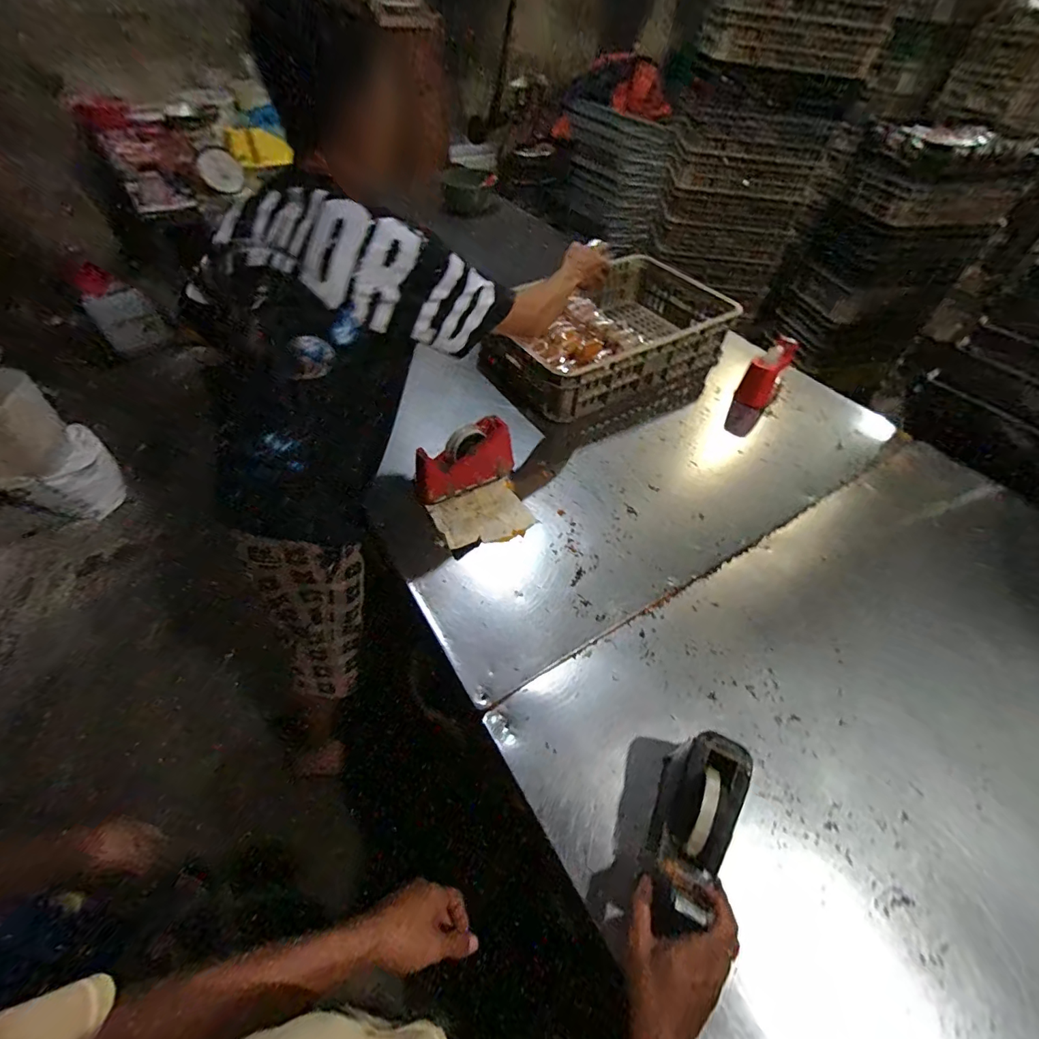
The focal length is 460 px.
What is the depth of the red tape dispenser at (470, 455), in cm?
93.2
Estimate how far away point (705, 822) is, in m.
0.505
